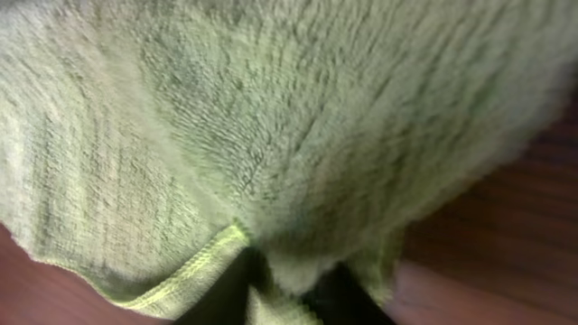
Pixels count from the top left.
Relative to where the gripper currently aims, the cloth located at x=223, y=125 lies 2 cm left and 4 cm up.
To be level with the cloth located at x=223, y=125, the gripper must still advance 2 cm.
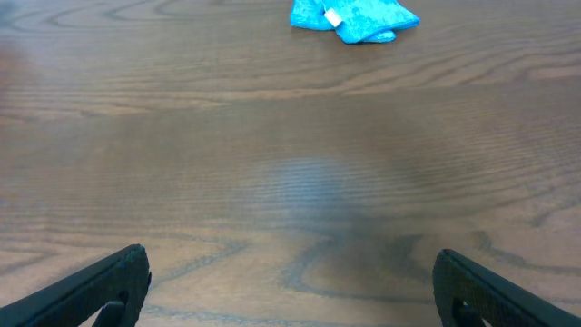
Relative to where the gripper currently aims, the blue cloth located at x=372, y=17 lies 11 cm right and 8 cm up.
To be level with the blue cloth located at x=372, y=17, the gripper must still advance 36 cm.
